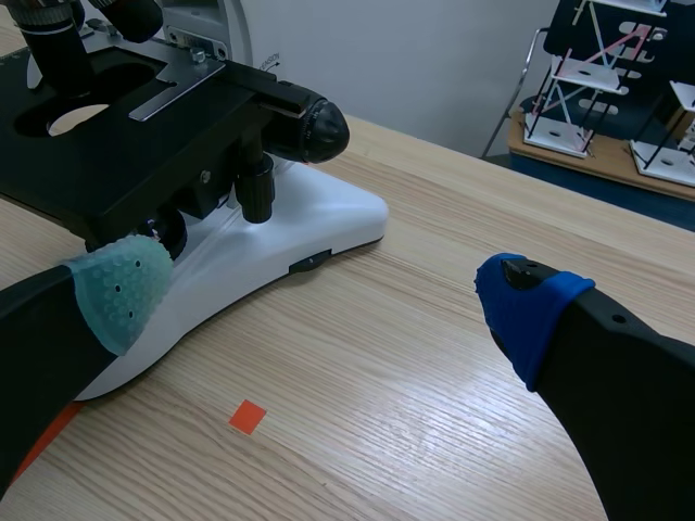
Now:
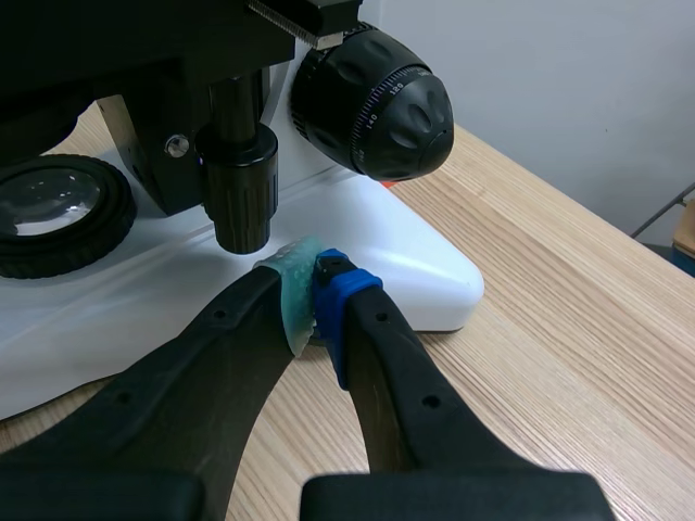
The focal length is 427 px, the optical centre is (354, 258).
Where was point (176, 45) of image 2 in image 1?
[240, 131]
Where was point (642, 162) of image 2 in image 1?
[472, 91]
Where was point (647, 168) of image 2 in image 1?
[478, 95]
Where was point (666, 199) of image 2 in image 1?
[497, 116]
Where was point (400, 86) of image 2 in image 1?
[317, 113]
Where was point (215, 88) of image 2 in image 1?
[245, 142]
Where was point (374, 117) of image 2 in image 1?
[309, 132]
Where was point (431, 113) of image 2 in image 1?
[336, 121]
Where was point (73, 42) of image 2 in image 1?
[215, 143]
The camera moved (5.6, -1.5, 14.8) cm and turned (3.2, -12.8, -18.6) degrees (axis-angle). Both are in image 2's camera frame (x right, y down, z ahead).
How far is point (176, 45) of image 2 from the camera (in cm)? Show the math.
In image 1: (240, 131)
Lens distortion: small
Without the rotation = (240, 131) rotated by (-3.2, 12.8, 18.6) degrees = (378, 145)
Shift in x = 378 − 176 = 202 px
Pixels from centre = 378 − 354 = 24 px
Depth = (focal length × move right − pixels from centre × move ahead) ÷ shift = (427 × 5.6 − 24 × 14.8) ÷ 202 = (2391.2 − 355.2) ÷ 202 = 2036 ÷ 202 = 10.1 cm
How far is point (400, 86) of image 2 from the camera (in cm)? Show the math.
In image 1: (317, 113)
Lens distortion: small
Without the rotation = (317, 113) rotated by (-3.2, 12.8, 18.6) degrees = (456, 148)
Shift in y = 148 − 86 = 62 px
Pixels from centre = 148 − 258 = -110 px
Depth = (focal length × move down − pixels from centre × move ahead) ÷ shift = (427 × (-1.5) − (-110) × 14.8) ÷ 62 = (-640.5 − (-1628)) ÷ 62 = 987.5 ÷ 62 = 15.9 cm
